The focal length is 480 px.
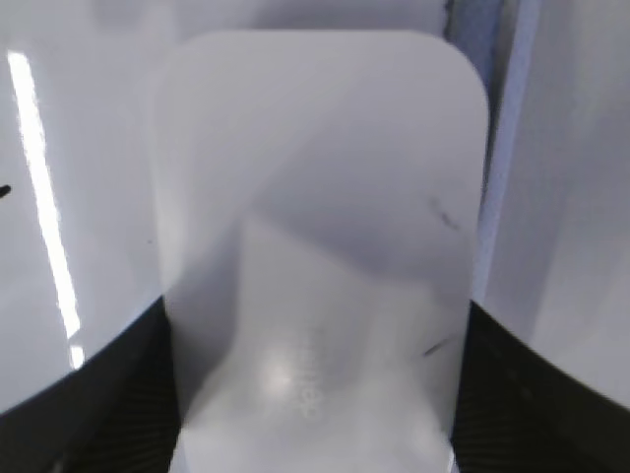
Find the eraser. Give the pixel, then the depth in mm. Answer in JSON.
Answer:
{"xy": [325, 148], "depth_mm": 85}

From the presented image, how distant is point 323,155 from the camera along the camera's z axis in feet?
0.280

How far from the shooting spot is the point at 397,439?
0.102 metres

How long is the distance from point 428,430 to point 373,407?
0.013 meters

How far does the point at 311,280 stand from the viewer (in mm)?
92

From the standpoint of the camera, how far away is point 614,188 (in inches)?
4.64

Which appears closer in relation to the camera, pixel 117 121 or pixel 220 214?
pixel 220 214

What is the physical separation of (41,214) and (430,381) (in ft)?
0.344

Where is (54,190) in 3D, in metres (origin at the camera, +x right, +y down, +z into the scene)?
(-0.067, -0.007, 0.124)

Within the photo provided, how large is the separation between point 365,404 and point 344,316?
0.067ft

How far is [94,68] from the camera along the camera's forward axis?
11.1cm

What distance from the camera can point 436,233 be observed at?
0.089 m

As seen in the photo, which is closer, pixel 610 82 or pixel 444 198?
pixel 444 198

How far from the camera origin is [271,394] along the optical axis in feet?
0.328

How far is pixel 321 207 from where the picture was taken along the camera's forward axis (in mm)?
88

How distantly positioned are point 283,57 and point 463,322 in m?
0.060

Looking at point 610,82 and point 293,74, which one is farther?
point 610,82

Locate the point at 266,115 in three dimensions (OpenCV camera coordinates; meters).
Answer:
(-0.009, -0.018, 0.084)
